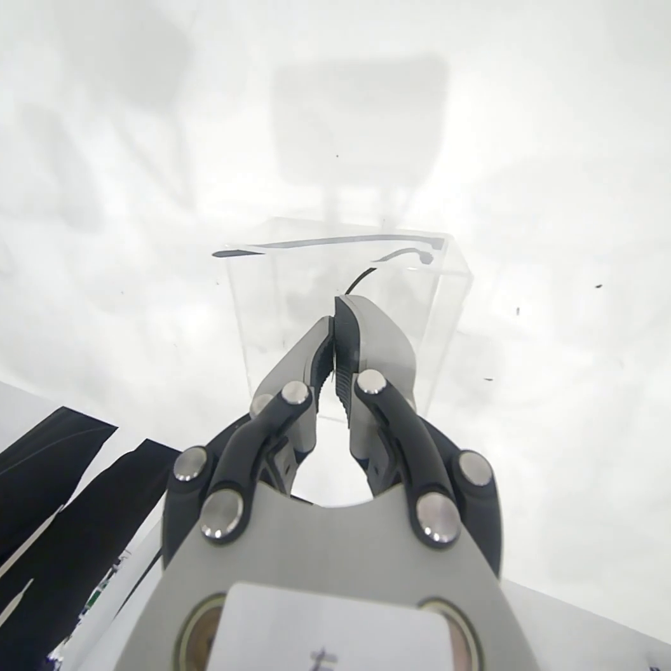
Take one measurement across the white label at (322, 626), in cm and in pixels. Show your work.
Physical size: about 3.6 cm
Opposite edges: (218, 626), (447, 626)
Size in the image = 447 - 218 = 229 px
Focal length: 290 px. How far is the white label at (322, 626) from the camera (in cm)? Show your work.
Depth = focal length * physical size / size in the image = 290 * 3.6 / 229 = 4.6 cm
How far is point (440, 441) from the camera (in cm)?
7.6
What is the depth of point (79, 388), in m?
0.275
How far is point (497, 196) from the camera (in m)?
0.114
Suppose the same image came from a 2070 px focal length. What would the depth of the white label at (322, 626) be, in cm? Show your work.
Depth = focal length * physical size / size in the image = 2070 * 3.6 / 229 = 32.5 cm
